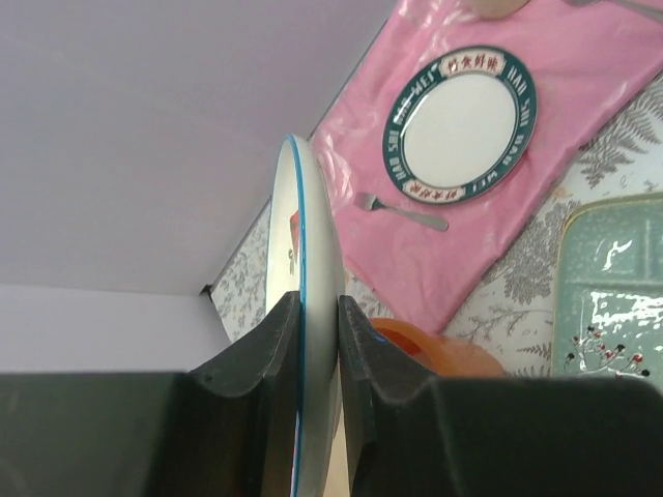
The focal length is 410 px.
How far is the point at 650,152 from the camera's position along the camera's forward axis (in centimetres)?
37.4

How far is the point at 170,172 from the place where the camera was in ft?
2.154

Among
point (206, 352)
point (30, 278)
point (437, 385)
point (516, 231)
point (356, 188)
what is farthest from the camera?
point (206, 352)

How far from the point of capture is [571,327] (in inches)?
14.57

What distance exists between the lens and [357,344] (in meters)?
0.094

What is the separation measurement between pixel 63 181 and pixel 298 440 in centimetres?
61.9

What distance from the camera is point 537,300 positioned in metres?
0.423

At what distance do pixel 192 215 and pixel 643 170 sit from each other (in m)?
0.648

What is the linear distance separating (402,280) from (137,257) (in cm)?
49.4

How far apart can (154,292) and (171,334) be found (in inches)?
4.22

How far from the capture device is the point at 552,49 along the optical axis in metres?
0.440

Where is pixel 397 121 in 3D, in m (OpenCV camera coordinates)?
(0.102, -0.181, 0.561)

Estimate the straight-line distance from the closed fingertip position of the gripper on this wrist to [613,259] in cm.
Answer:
33.9

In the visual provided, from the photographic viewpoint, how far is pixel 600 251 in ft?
1.217

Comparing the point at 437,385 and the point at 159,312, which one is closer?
the point at 437,385

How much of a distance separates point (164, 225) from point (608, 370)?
666 millimetres

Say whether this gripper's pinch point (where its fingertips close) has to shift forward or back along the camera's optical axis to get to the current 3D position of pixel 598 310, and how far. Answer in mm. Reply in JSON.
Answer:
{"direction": "forward", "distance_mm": 213}

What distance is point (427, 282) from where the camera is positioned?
507mm

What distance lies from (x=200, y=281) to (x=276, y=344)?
31.94 inches

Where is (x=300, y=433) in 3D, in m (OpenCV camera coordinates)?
(-0.006, 0.051, 0.115)

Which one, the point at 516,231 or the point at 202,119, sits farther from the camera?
the point at 202,119

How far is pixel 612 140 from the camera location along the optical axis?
396 mm

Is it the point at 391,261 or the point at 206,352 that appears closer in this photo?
the point at 391,261

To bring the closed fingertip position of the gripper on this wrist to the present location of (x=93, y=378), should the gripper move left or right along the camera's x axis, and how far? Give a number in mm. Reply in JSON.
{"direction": "left", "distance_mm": 18}

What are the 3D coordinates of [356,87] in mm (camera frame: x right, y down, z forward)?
(51, -253, 621)

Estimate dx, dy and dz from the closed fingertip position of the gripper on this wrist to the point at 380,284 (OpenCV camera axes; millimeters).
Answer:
(78, 25, 396)

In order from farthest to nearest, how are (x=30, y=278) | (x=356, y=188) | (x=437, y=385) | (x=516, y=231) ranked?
(x=30, y=278) → (x=356, y=188) → (x=516, y=231) → (x=437, y=385)
